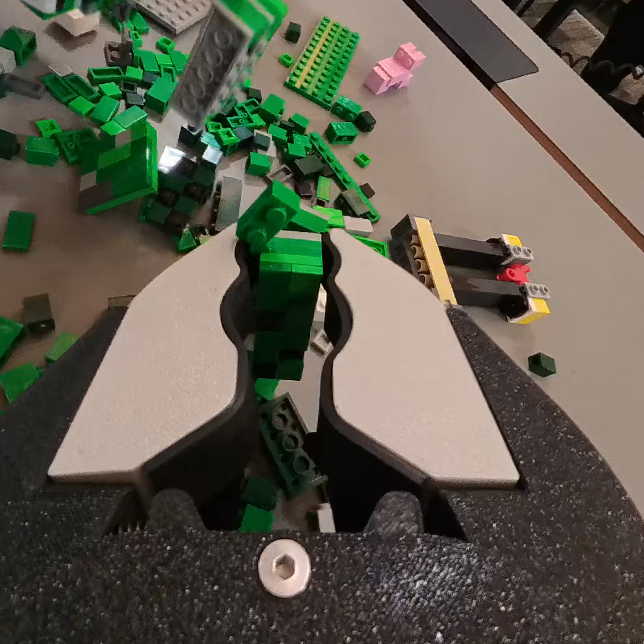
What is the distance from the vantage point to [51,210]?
160 millimetres

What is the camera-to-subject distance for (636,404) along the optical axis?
26.5 centimetres

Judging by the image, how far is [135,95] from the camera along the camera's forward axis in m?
0.195

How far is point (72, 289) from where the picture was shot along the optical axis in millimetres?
154

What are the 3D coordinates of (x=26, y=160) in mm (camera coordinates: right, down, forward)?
(-120, -66, 161)

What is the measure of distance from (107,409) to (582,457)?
0.074 metres

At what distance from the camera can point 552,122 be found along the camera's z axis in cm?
38.0

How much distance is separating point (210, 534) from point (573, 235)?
1.087 feet

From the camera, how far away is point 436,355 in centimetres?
8.6

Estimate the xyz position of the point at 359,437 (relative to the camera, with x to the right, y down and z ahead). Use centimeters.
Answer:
(0.5, 1.7, 7.2)

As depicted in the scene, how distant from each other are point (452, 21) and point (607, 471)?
447mm

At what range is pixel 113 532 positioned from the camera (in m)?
0.059

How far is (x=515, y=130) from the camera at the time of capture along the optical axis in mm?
346

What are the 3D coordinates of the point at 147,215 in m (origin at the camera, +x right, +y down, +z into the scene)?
(-0.072, -0.045, 0.171)

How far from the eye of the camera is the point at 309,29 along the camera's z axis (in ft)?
0.942
